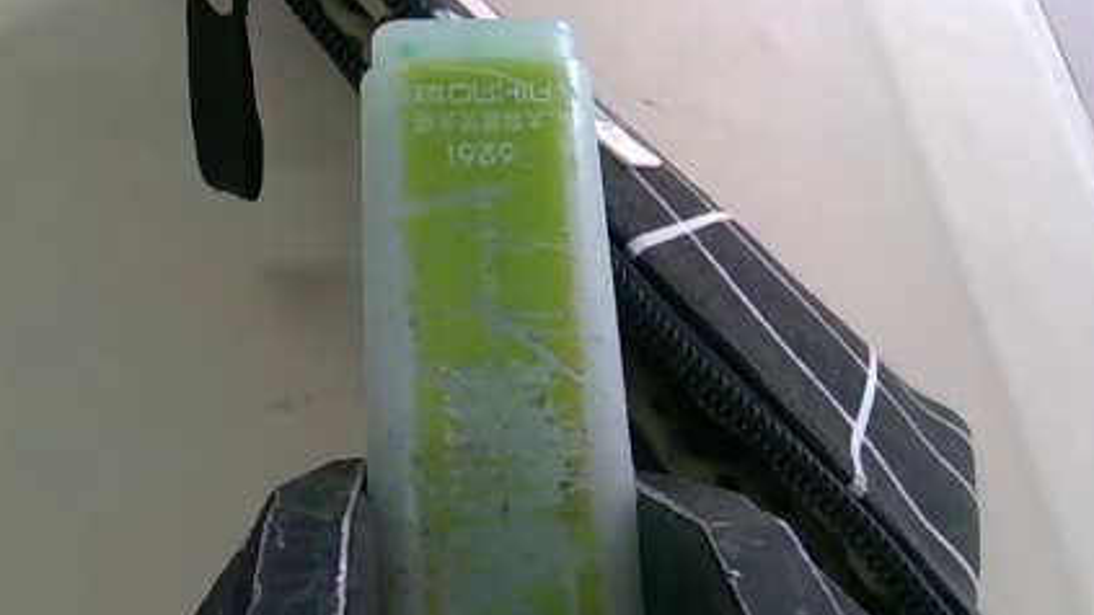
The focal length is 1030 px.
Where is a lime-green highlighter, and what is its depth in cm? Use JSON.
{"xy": [492, 437], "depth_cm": 9.1}
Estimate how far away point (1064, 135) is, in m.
0.268
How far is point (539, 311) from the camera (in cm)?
9.6
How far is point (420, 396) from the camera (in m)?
0.093
